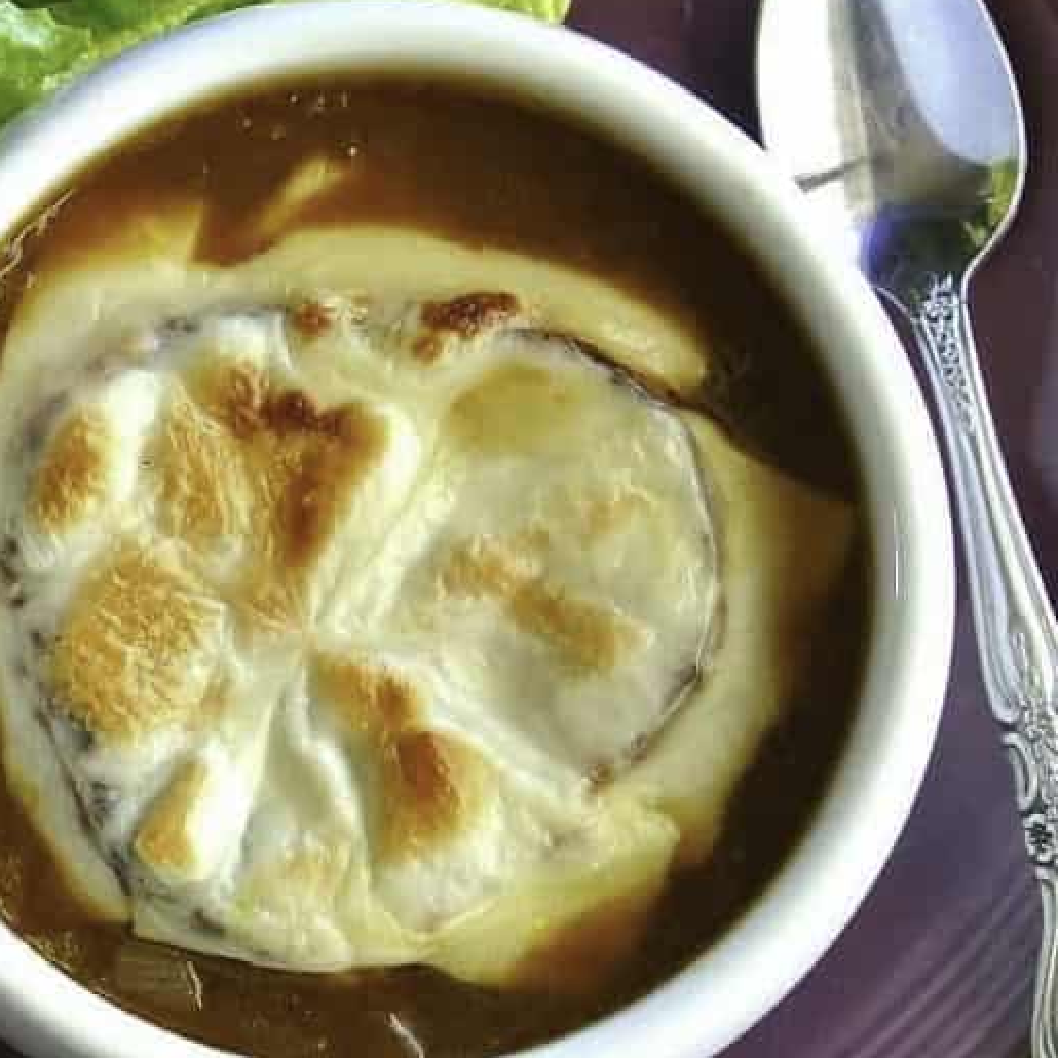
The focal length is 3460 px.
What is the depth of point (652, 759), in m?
0.37
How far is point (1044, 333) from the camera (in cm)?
43.2
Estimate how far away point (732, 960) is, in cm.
36.6
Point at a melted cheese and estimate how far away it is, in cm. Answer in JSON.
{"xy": [368, 596], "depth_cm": 36.7}
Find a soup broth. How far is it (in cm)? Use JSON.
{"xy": [457, 204], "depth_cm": 37.4}
